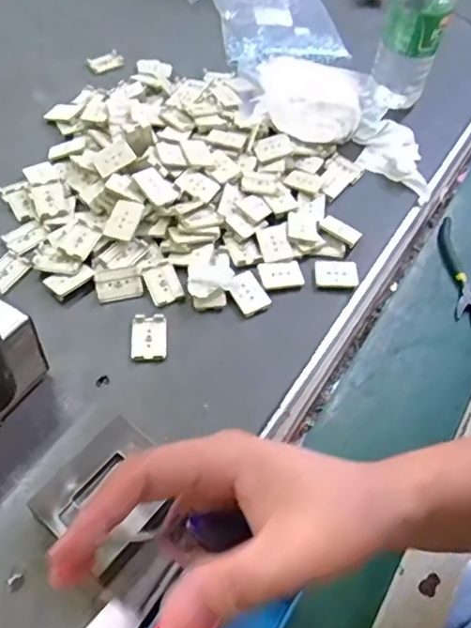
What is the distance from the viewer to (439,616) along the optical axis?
0.41m

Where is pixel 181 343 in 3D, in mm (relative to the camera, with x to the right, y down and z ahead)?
(-43, 23, 467)

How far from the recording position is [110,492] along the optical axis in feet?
0.77

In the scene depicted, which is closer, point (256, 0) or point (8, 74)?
point (8, 74)

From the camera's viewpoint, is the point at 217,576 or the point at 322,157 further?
the point at 322,157

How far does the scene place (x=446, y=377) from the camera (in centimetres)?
50.8

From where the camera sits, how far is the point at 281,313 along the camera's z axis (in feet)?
1.62

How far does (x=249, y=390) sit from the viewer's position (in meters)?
0.46

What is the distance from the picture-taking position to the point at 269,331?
0.48 m

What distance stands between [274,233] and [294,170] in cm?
9.3

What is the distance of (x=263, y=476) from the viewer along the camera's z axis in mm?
240

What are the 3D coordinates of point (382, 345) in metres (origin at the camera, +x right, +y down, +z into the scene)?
(0.133, 0.028, 0.529)

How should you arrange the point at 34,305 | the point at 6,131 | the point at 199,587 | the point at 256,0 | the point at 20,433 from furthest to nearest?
the point at 256,0 > the point at 6,131 > the point at 34,305 > the point at 20,433 > the point at 199,587

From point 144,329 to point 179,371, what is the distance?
4.5 centimetres

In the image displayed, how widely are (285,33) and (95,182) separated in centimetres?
35.8

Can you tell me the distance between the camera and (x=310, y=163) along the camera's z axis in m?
0.59

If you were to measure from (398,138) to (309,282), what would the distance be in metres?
0.22

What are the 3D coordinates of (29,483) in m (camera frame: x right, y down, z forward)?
(-0.139, 0.114, 0.401)

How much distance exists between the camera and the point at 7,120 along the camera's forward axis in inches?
23.34

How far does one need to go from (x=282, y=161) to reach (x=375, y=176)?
0.10m

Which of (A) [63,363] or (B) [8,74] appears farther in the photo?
(B) [8,74]

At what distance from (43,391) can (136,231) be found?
158 mm

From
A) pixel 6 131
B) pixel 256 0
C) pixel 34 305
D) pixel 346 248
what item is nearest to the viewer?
pixel 34 305
